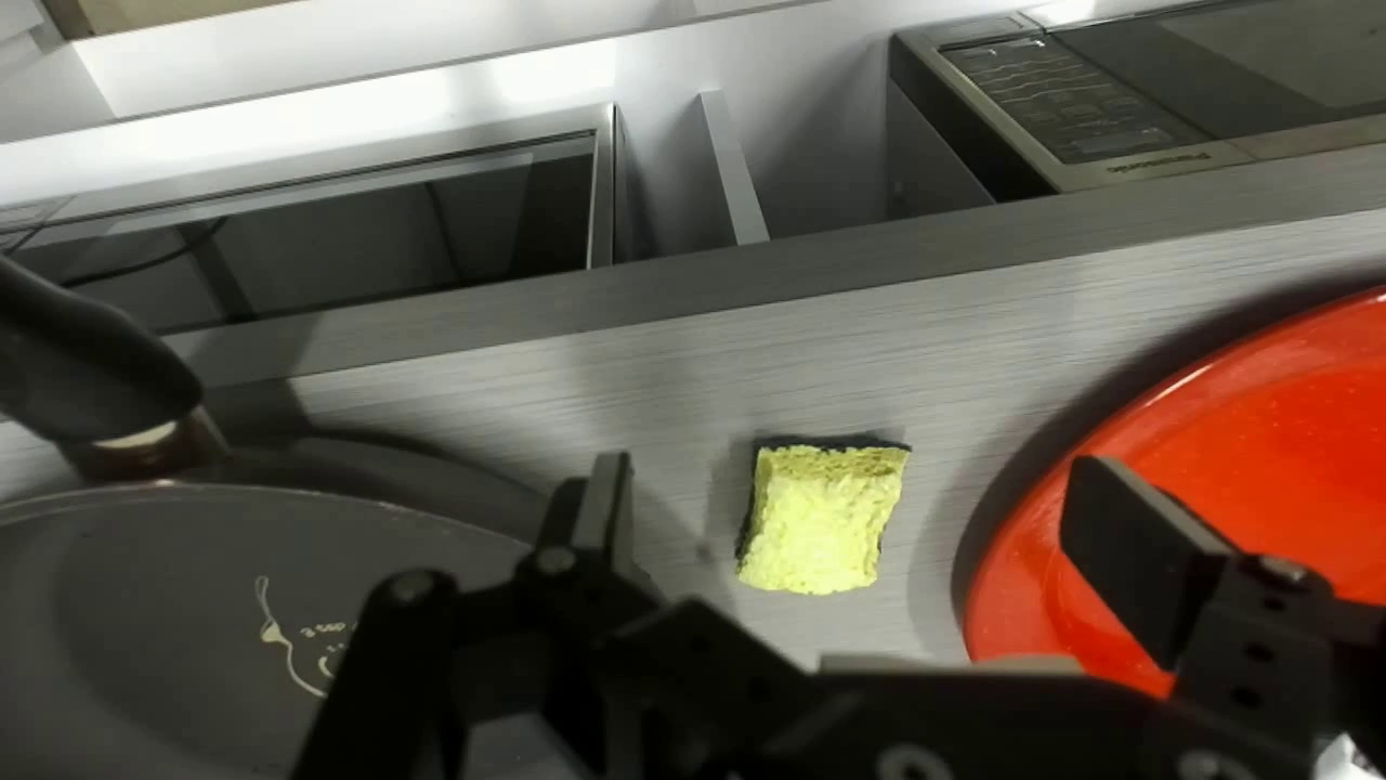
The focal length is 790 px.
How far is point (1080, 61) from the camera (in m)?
0.48
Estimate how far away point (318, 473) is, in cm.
22.2
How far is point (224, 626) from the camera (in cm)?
32.1
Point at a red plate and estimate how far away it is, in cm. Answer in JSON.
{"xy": [1278, 455], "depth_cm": 29.2}
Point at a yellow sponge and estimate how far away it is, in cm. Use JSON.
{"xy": [823, 524], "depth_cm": 28.1}
